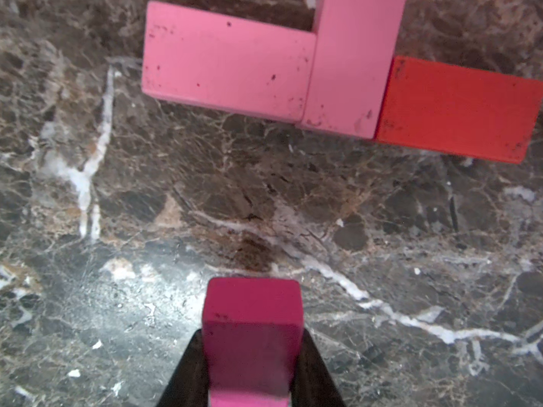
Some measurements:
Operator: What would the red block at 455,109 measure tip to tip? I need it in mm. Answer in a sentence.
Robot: In real life, the red block at 455,109 is about 61 millimeters long.
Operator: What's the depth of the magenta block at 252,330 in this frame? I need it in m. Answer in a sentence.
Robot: In camera coordinates, the magenta block at 252,330 has a depth of 0.076 meters.
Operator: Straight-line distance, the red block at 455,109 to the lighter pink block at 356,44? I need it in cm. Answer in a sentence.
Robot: The vector from the red block at 455,109 to the lighter pink block at 356,44 has a length of 4.6 centimeters.
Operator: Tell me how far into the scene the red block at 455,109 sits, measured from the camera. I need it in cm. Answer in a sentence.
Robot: From the viewpoint of this photo, the red block at 455,109 is 10.0 centimeters away.
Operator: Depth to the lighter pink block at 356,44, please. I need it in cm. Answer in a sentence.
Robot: Seen from the camera, the lighter pink block at 356,44 lies at a depth of 9.6 centimeters.
